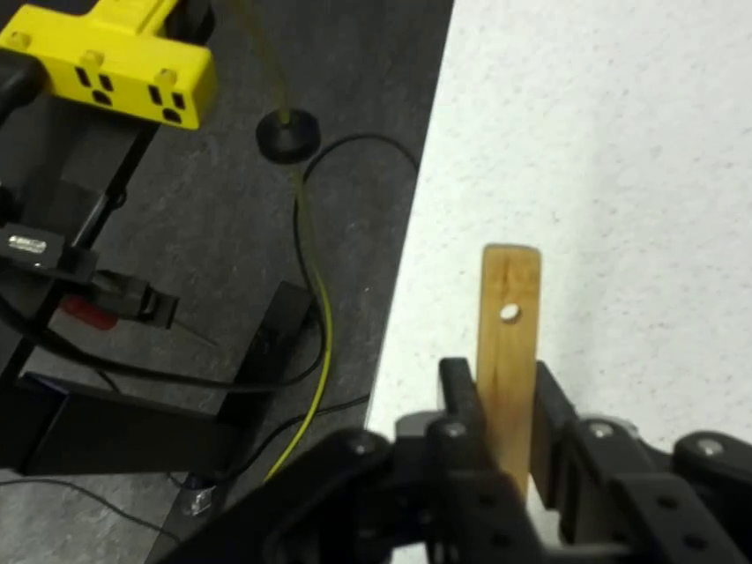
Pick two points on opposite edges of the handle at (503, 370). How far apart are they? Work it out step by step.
True size ≈ 1.3 cm
Edges: (476, 369), (535, 372)
Apparent size = √((535 − 476)² + (372 − 369)²) = 59 px
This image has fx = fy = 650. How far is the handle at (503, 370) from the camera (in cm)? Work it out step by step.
Distance = focal length × true size / apparent size = 650 × 1.3 / 59 = 14.3 cm
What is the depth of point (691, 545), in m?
0.09
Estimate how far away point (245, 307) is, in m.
1.20
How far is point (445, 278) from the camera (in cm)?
33.1
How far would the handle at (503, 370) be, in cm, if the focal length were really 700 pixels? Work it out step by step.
Distance = focal length × true size / apparent size = 700 × 1.3 / 59 = 15.4 cm
